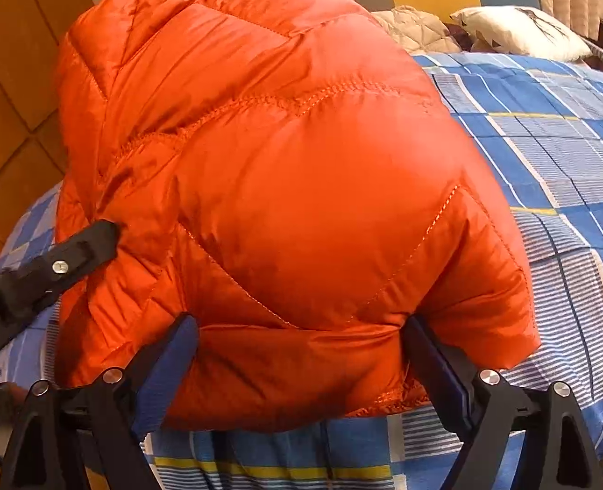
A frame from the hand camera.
Depth estimate for the surface at column 256, row 84, please.
A: 0.061 m B: 0.092 m
B
Compared with the surface at column 102, row 287, is the surface at column 468, row 258 farther from the camera?
A: Yes B: No
B
Camera-to-surface at column 469, row 27 range?
A: 0.252 m B: 0.543 m C: 0.117 m D: 0.054 m
B
